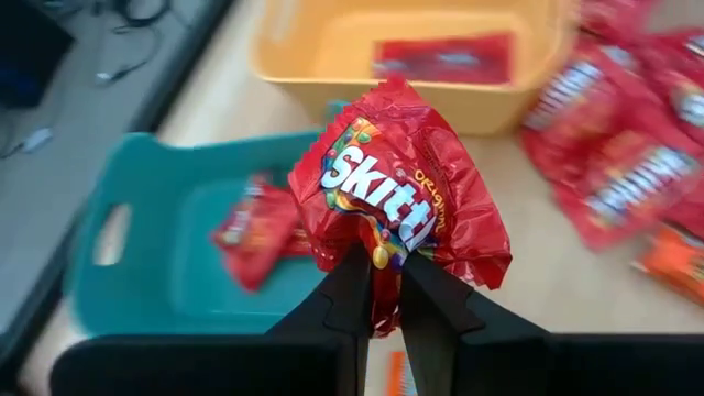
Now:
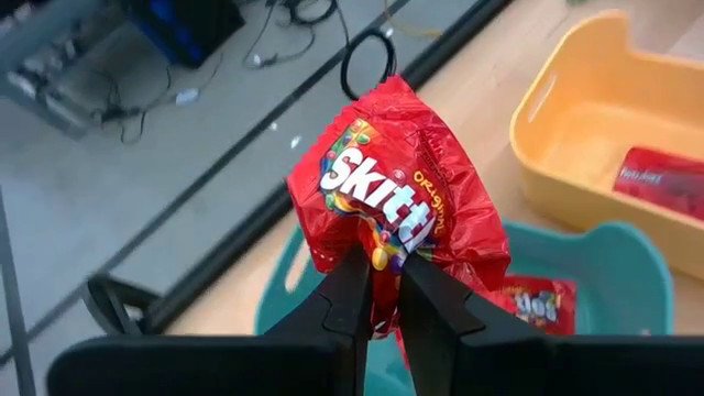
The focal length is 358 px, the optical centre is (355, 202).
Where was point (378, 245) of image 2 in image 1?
moved
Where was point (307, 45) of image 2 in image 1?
[153, 46]
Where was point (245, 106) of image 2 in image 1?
[109, 129]
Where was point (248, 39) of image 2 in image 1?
[86, 56]
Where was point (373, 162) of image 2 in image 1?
moved
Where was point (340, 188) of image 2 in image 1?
moved
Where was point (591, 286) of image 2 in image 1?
hidden
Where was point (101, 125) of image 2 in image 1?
out of view
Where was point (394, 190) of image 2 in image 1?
moved
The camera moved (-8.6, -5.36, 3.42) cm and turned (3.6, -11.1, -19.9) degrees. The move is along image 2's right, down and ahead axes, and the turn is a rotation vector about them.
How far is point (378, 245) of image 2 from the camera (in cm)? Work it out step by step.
Same point in image 1: it moved, so can't triangulate
Estimated depth ≈ 9.3 cm
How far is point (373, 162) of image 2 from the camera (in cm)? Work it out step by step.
Same point in image 1: it moved, so can't triangulate
Estimated depth ≈ 9.9 cm
